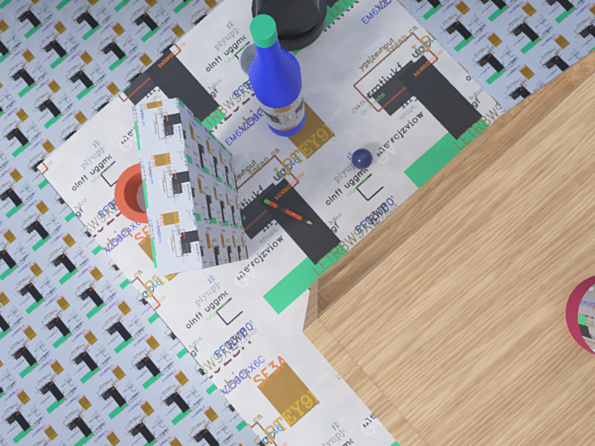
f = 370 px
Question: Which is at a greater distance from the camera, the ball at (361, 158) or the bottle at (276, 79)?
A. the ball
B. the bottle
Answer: A

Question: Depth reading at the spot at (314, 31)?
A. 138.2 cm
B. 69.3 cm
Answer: B

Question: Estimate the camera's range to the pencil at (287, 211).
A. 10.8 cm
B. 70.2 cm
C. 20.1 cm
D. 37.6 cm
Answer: B

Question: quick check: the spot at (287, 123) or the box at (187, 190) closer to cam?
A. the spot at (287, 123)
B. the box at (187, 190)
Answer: B

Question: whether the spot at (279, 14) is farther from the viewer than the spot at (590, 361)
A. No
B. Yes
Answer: B

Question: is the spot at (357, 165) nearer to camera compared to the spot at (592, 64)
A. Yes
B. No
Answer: B

